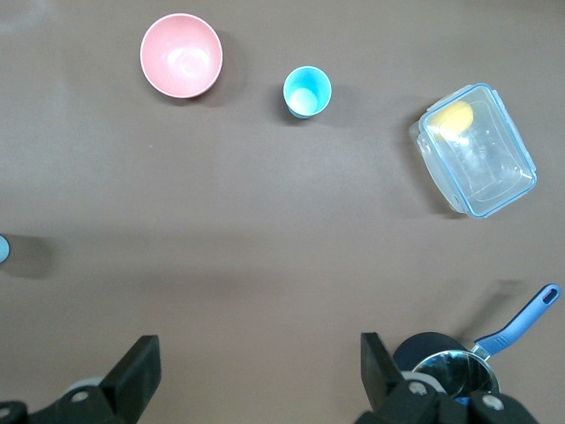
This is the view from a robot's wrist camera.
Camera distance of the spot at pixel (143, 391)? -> 0.130 metres
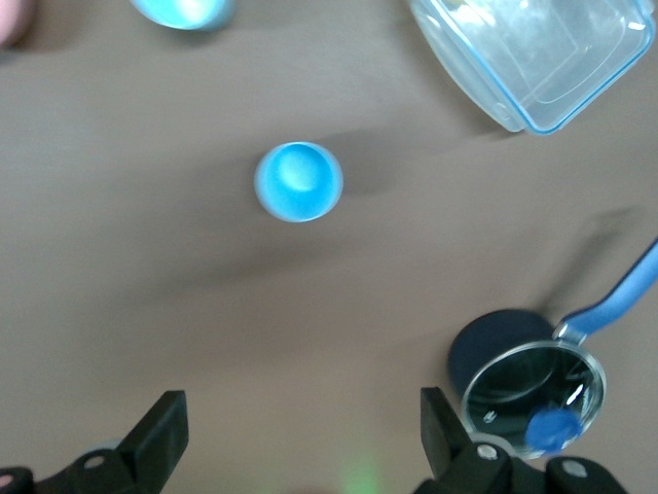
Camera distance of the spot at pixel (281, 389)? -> 0.566 metres
